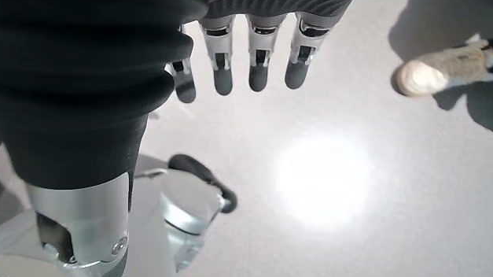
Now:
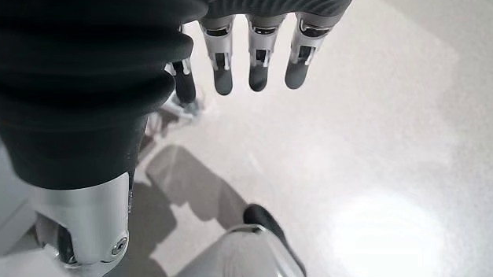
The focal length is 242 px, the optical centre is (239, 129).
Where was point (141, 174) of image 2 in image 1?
hidden
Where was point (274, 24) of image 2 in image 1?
on the gripper
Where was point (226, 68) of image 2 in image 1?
on the gripper
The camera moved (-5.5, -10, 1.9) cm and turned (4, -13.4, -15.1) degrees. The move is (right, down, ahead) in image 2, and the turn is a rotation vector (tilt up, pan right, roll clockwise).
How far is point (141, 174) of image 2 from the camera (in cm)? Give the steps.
Match in image 1: hidden, so can't triangulate
Estimated depth ~ 71.1 cm
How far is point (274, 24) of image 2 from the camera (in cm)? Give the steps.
Match in image 1: it moves with the camera, so can't triangulate
Estimated depth ~ 13.2 cm
